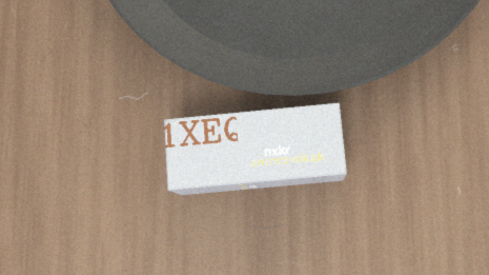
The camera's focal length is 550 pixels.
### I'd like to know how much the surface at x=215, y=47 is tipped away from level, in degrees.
27°

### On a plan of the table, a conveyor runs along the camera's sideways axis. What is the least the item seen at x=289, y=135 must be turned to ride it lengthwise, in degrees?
4°

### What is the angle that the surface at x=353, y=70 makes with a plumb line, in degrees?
60°

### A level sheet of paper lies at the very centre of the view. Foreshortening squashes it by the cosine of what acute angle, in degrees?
12°

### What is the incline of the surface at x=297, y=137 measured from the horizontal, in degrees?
0°

